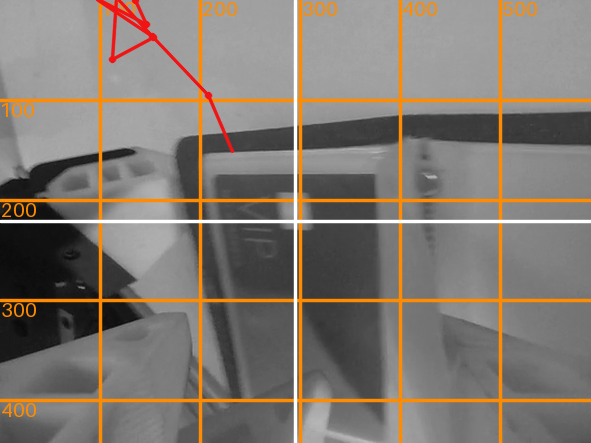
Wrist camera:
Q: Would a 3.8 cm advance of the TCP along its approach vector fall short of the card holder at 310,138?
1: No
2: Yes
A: 2
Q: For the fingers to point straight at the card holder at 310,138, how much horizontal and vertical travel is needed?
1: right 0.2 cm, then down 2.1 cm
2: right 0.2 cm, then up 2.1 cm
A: 2
